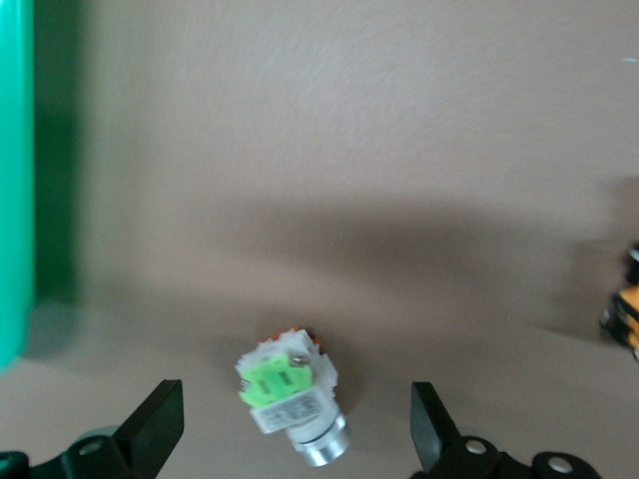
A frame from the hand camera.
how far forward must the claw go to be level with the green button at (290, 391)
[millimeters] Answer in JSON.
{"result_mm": 22}
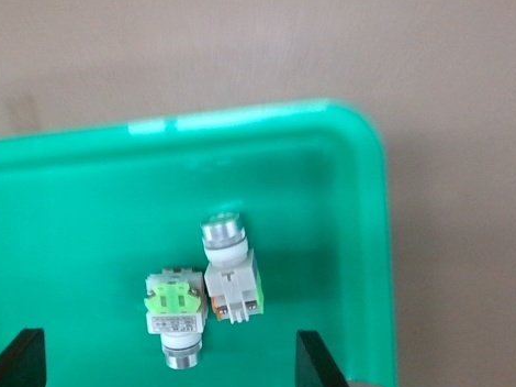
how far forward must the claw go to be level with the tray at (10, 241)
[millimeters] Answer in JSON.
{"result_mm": 161}
